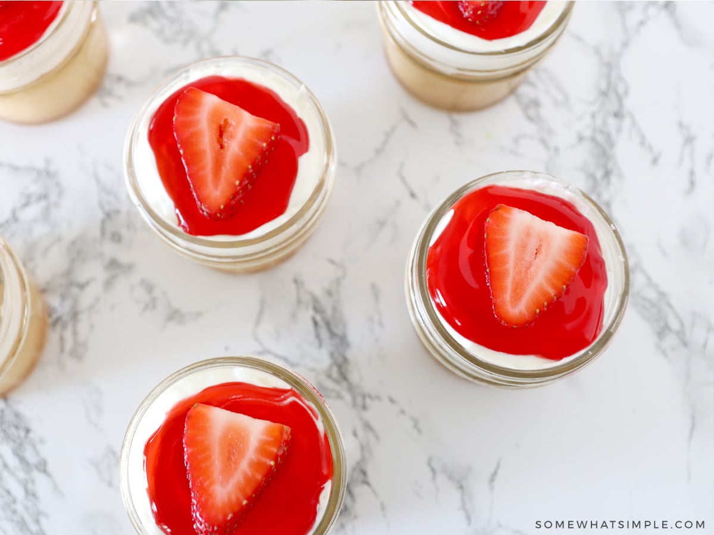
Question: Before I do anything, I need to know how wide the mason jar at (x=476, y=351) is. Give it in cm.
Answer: 6.8 centimeters

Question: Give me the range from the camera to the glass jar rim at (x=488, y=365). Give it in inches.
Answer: About 12.8 inches.

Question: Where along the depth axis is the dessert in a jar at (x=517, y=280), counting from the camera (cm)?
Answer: The dessert in a jar at (x=517, y=280) sits about 32.5 centimeters away.

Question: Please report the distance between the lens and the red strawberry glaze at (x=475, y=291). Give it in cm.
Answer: The camera is 33.0 centimeters from the red strawberry glaze at (x=475, y=291).

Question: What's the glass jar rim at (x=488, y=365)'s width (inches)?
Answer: About 2.6 inches.

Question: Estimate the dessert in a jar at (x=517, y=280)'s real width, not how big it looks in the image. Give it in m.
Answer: I'd put it at 0.067 meters.

